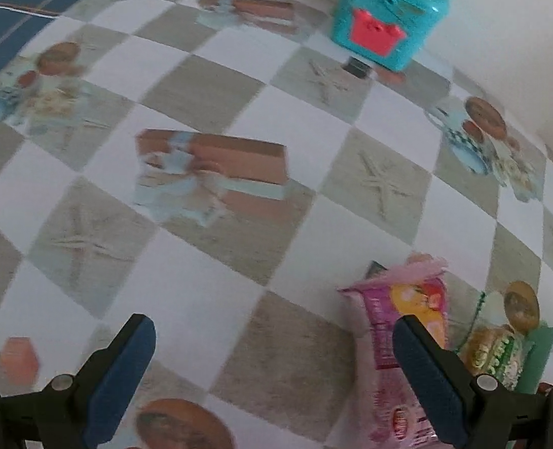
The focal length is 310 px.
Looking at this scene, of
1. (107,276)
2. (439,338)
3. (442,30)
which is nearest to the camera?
(439,338)

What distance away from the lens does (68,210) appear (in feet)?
0.49

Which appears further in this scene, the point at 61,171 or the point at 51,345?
the point at 61,171

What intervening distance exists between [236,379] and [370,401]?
0.06m

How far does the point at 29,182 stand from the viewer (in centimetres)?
15.0

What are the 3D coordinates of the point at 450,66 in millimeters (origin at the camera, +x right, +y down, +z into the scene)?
(173, -158, 245)

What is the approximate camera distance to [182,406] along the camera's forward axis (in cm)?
12.6

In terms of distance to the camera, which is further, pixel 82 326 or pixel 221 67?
pixel 221 67

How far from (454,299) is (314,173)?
115 millimetres

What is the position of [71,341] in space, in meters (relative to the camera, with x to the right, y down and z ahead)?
(-0.106, 0.059, 0.127)

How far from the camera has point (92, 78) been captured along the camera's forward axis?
7.18 inches

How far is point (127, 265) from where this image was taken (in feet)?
0.48

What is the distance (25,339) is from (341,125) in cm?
23.3

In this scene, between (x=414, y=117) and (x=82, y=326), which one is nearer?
(x=82, y=326)

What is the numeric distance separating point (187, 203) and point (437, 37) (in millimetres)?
273

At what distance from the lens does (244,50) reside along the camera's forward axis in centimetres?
20.8

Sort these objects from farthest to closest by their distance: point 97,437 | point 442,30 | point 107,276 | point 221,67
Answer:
1. point 442,30
2. point 221,67
3. point 107,276
4. point 97,437

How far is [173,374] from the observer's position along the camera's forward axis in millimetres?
131

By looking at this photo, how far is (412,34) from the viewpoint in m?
0.18

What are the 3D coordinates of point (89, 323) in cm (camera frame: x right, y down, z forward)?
(-9.5, 5.0, 13.2)

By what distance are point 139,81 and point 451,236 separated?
234 millimetres

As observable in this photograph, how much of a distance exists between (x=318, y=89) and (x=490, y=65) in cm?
19.1

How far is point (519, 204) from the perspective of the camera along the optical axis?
0.20m
